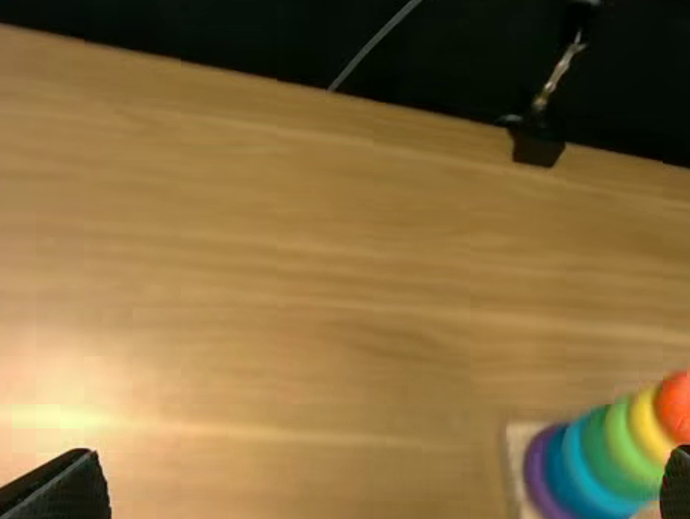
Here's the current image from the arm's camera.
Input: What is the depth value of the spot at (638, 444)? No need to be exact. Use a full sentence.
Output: The distance from the camera to the spot at (638, 444) is 0.30m.
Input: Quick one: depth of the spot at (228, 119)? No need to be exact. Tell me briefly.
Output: The depth at the spot at (228, 119) is 0.55m.
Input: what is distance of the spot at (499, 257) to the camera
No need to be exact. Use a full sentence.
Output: The spot at (499, 257) has a depth from the camera of 0.52m.
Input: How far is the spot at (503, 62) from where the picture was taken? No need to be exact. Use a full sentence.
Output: The image puts the spot at (503, 62) at a depth of 0.65m.
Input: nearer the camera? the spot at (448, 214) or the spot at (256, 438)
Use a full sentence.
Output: Between the spot at (448, 214) and the spot at (256, 438), the lens is nearest to the spot at (256, 438).
